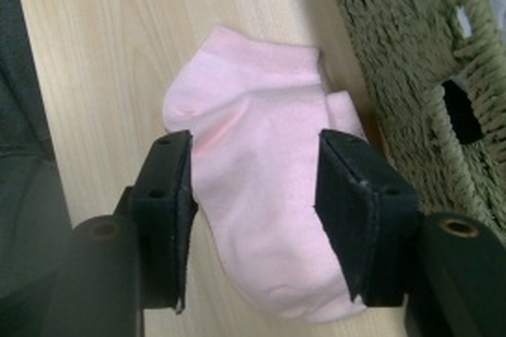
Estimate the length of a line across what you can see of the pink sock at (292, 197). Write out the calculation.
Actual span ≈ 17.8 cm
Edge pixels: (223, 28), (342, 317)
Span in the image = √((342 − 223)² + (317 − 28)²) = 313 px
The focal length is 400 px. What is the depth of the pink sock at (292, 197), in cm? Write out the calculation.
Depth = focal length × actual span ÷ span in the image = 400 × 17.8 ÷ 313 = 22.7 cm
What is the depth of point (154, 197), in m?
0.075
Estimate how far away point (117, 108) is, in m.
0.254
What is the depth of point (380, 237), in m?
0.073
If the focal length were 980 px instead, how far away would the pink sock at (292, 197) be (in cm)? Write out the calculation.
Depth = focal length × actual span ÷ span in the image = 980 × 17.8 ÷ 313 = 55.7 cm
